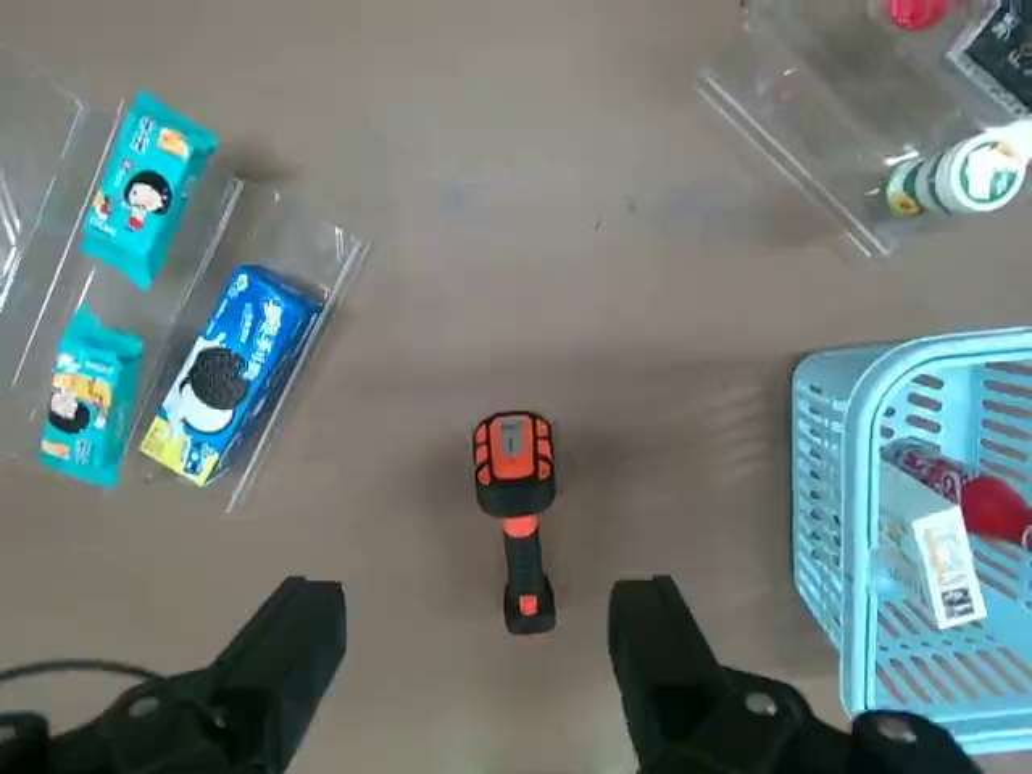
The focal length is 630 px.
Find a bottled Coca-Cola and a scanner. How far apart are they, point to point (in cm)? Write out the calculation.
Bottled Coca-Cola: pixel (968, 491), depth ≈ 49.7 cm
Scanner: pixel (518, 507), depth ≈ 51.8 cm
Difference across the image ≈ 36.2 cm
Depth difference = 51.8 - 49.7 = 2.1 cm
Straight-line distance = √(difference across the image² + depth difference²) = √(36.2² + 2.1²) = 36.3 cm
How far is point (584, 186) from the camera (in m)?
0.549
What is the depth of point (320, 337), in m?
0.573
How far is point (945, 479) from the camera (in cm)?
52.1
